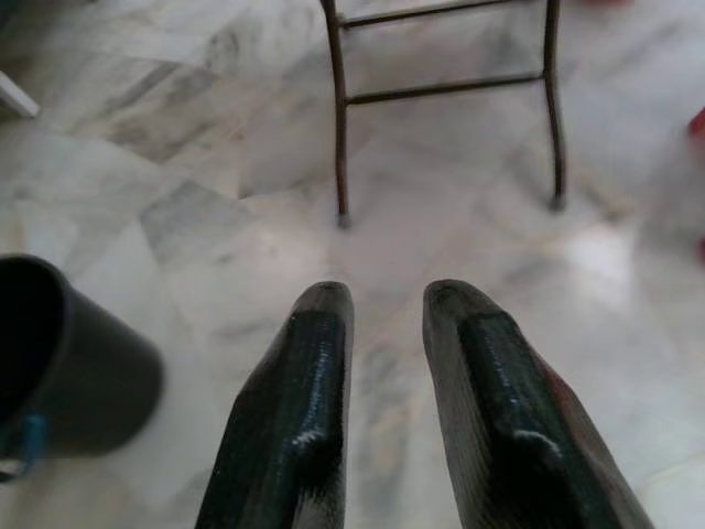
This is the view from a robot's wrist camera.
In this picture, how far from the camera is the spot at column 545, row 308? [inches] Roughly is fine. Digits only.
30
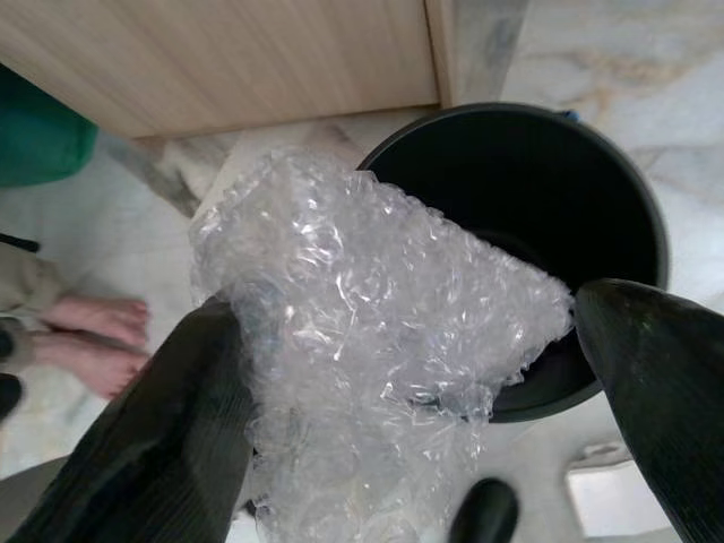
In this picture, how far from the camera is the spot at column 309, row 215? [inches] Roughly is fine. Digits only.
4
